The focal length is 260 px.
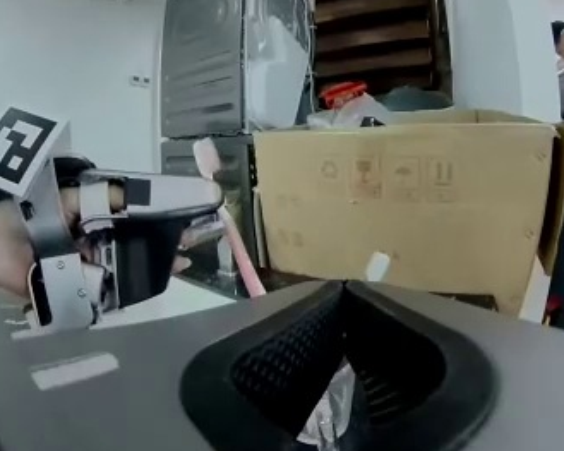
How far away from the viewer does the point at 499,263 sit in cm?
33.5

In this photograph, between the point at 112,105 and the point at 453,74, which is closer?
the point at 453,74

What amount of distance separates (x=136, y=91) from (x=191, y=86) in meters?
1.83

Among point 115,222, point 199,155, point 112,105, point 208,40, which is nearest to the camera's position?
point 115,222

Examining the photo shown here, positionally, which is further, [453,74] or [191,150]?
[453,74]

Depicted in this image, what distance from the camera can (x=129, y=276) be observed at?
0.21 m

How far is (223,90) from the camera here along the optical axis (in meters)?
0.84

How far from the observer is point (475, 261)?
1.158 ft

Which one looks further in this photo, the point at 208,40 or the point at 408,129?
the point at 208,40

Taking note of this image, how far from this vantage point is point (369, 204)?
0.40 m

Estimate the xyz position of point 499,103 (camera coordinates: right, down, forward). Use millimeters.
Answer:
(639, -329, 530)

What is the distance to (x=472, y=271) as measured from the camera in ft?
1.19

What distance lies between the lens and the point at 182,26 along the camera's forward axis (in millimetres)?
870

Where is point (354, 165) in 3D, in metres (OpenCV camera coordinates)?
(0.112, -0.092, 0.390)

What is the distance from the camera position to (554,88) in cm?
31.1

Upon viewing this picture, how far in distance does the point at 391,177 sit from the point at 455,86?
1974 mm

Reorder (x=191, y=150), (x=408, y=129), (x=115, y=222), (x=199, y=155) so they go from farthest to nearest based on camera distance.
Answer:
(x=191, y=150), (x=408, y=129), (x=199, y=155), (x=115, y=222)

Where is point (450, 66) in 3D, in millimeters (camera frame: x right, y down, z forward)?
(1474, -1372, 1672)

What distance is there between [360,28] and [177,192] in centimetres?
214.9

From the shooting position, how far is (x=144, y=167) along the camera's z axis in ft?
8.25

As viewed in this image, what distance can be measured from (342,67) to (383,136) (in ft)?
6.88

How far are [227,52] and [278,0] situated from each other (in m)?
0.35

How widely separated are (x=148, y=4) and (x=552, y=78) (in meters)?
3.22
